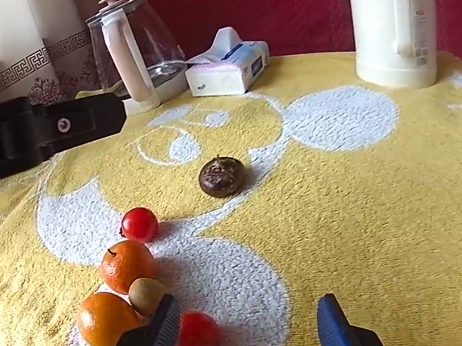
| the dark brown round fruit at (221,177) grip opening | 0.040 m |
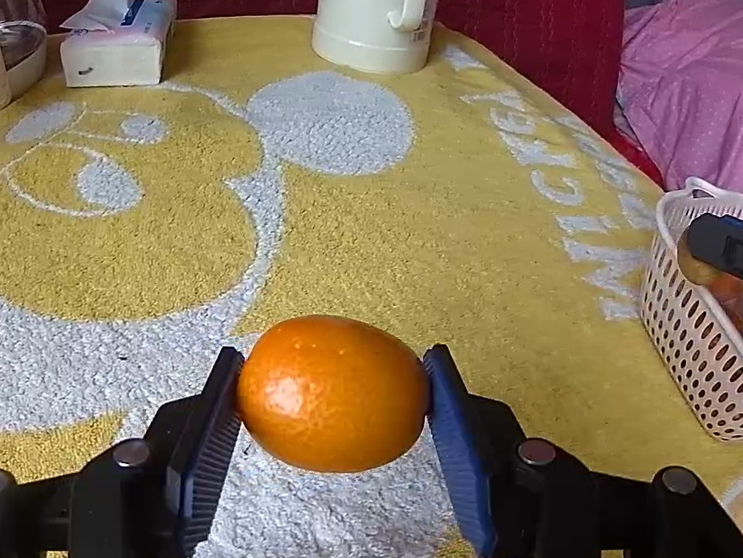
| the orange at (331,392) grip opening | 0.043 m |
